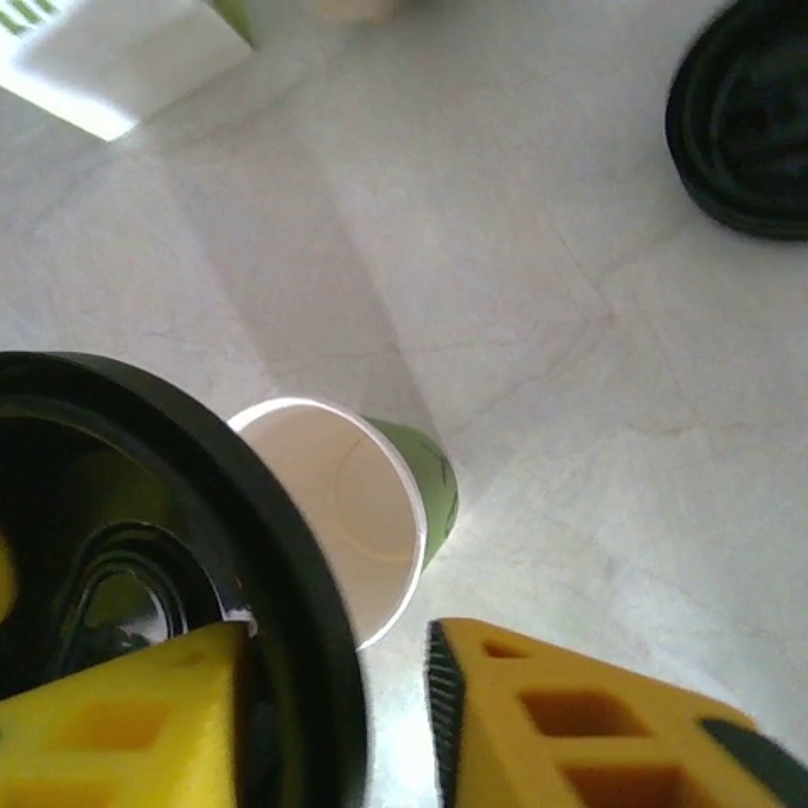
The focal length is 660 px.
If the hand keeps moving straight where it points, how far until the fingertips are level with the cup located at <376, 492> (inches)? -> 8.0
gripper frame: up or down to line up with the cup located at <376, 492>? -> down
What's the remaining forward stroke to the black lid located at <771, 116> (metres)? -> 0.189
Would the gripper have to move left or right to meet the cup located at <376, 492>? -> right
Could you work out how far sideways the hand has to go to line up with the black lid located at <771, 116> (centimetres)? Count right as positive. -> 15.5
